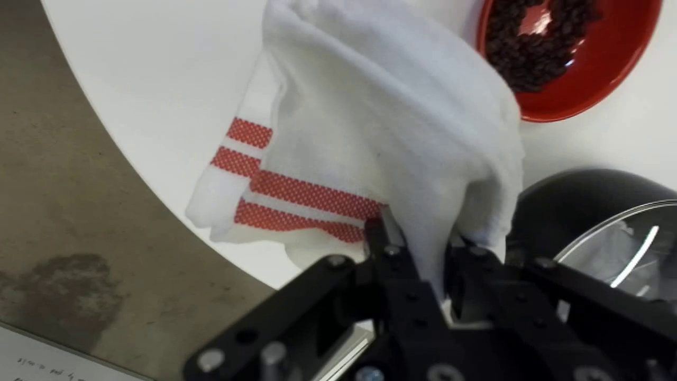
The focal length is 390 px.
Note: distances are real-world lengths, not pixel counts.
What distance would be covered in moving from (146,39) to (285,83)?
0.198m

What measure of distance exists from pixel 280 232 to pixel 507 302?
9.9 centimetres

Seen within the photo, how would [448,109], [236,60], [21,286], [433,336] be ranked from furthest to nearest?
[21,286] > [236,60] > [448,109] > [433,336]

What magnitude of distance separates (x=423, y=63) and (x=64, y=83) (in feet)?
3.801

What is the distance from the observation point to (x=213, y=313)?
4.699 ft

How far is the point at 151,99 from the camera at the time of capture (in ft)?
1.020

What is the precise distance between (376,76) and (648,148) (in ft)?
1.576

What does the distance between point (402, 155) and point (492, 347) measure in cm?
7.6

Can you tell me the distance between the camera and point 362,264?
12.8cm

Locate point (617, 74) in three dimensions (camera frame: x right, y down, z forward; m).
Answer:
(0.240, -0.101, 0.336)

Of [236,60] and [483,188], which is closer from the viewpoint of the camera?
[483,188]

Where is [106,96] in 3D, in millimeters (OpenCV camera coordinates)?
(-185, -76, 309)

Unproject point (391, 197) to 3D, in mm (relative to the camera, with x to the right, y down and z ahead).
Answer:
(21, 2, 157)

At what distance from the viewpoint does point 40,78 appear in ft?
3.240

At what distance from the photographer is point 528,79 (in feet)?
1.139

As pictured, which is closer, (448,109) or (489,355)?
(489,355)

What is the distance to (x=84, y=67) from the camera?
0.299 m

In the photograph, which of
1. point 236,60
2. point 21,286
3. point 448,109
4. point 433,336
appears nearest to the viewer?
point 433,336

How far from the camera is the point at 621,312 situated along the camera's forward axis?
99mm

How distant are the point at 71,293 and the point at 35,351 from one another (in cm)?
24.3

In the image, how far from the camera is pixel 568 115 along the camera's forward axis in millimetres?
337

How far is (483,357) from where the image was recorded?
0.287 ft
